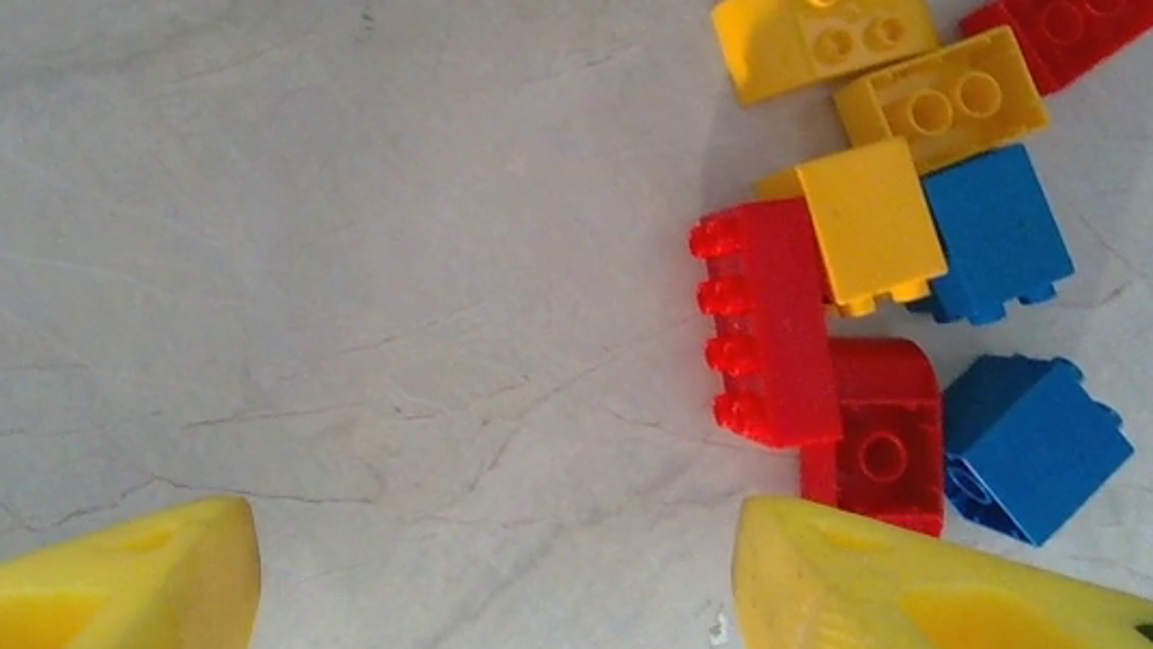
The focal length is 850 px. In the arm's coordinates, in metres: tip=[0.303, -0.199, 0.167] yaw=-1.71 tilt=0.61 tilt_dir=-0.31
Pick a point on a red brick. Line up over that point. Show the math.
Red brick: at (763, 324)
Where the gripper would land: (435, 423)
Offset right in the image ≈ 0.083 m
Offset up in the image ≈ 0.026 m
Image right, in the arm's axes = (cos(yaw), sin(yaw)) = (cos(-1.71), sin(-1.71)) = (-0.139, -0.990)
Image up, in the arm's axes = (-sin(yaw), cos(yaw)) = (0.990, -0.139)
Move = offset right × image right + offset up × image up = 0.083 × (-0.139, -0.990) + 0.026 × (0.990, -0.139) = (0.014, -0.086) m
New position = tip + move = (0.303, -0.199) + (0.014, -0.086) = (0.317, -0.285) m
Distance to move = √(0.014² + (-0.086)²) = 0.087 m
Already lined up (within 0.02 m)? 0.087 ≥ 0.02, so no
